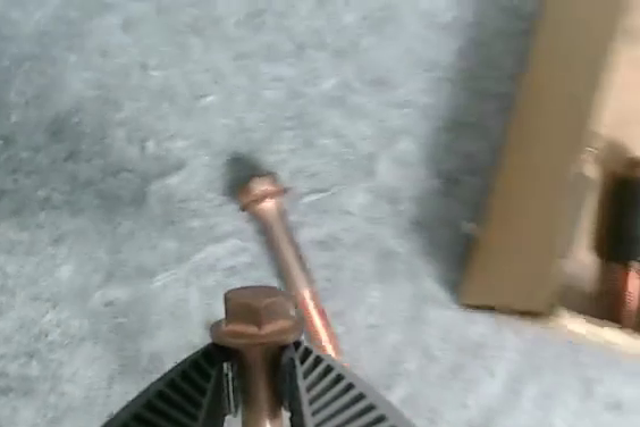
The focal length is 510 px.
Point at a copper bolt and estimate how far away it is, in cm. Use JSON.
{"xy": [260, 198], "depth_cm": 18.2}
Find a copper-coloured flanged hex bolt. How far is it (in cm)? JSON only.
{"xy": [262, 323], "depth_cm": 11.7}
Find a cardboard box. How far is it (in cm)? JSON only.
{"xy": [535, 264], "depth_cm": 17.4}
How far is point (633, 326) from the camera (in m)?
0.214
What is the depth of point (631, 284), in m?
0.216
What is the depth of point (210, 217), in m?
0.191
